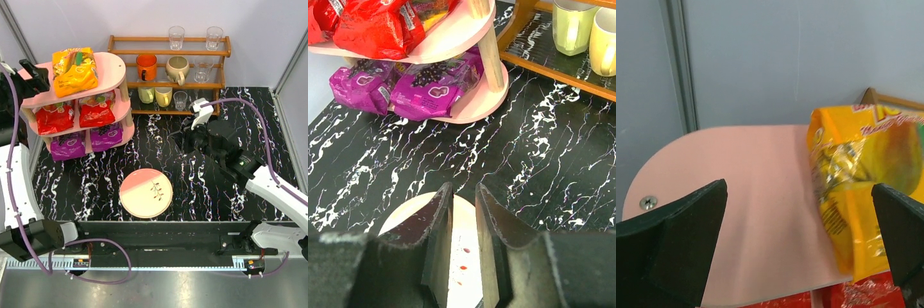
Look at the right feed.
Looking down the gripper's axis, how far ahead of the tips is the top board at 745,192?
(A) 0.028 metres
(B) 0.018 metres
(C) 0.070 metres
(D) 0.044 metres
(D)
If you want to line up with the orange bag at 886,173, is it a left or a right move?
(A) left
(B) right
(B)
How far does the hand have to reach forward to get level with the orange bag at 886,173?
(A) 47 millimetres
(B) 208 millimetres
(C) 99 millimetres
(A)
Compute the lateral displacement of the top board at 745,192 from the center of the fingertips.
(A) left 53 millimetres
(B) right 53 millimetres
(A)
